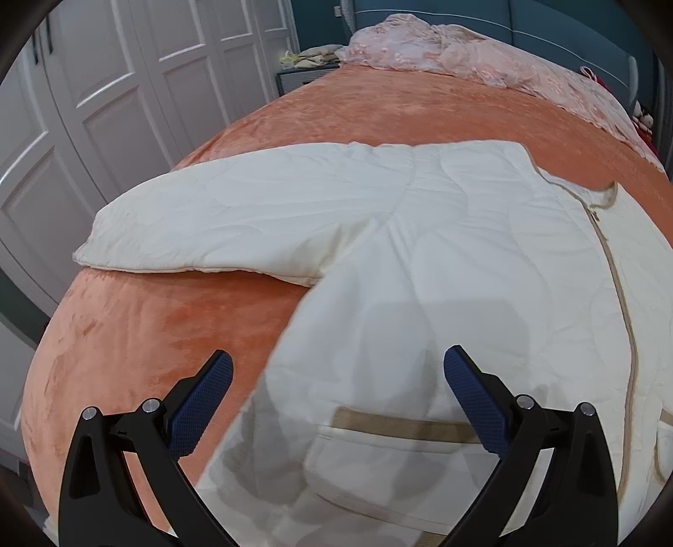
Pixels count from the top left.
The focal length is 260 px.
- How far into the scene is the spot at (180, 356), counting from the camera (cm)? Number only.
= 15.2
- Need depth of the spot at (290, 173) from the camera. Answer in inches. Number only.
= 9.2
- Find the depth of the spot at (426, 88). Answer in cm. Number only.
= 54.9
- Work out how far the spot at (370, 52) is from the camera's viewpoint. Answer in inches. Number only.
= 31.9
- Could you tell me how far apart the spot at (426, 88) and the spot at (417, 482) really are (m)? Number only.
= 0.792
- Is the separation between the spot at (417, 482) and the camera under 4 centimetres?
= No
